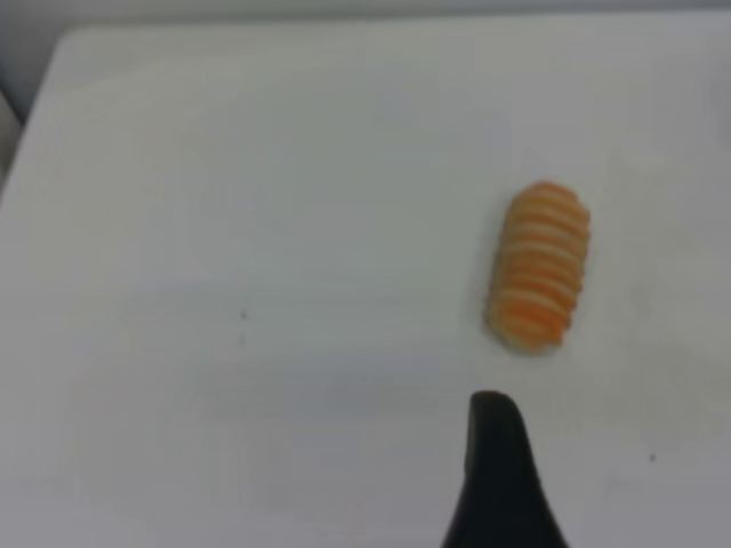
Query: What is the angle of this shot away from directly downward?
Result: Approximately 34 deg
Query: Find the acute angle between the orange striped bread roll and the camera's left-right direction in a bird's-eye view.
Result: Approximately 74 deg
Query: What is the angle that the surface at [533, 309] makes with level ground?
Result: Approximately 16 deg
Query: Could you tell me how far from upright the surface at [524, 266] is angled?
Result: Approximately 70 deg
